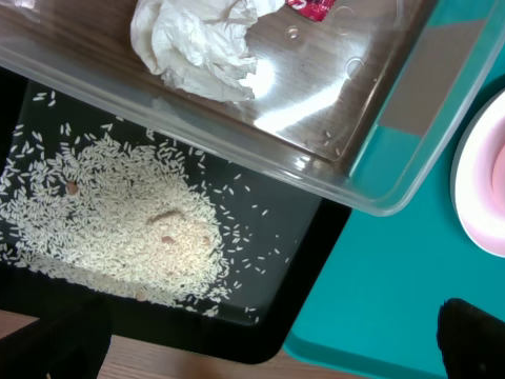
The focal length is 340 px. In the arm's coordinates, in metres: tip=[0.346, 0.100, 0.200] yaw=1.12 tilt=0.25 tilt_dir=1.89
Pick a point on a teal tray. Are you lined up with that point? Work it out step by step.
Teal tray: at (407, 263)
Going straight down, the gripper lands at: (232, 163)
Gap right in the picture ≈ 0.177 m
Gap up in the picture ≈ -0.109 m
Picture right, in the arm's axes = (cos(yaw), sin(yaw)) = (cos(1.12), sin(1.12)) = (0.436, 0.900)
Picture up, in the arm's axes = (-sin(yaw), cos(yaw)) = (-0.900, 0.436)
Move = gap right × picture right + gap up × picture up = 0.177 × (0.436, 0.900) + (-0.109) × (-0.900, 0.436) = (0.175, 0.112) m
Goal = tip + move = (0.346, 0.100) + (0.175, 0.112) = (0.521, 0.212) m
Length of the move = √(0.175² + 0.112²) = 0.208 m
Lined up (within 0.02 m)? 0.208 ≥ 0.02, so no
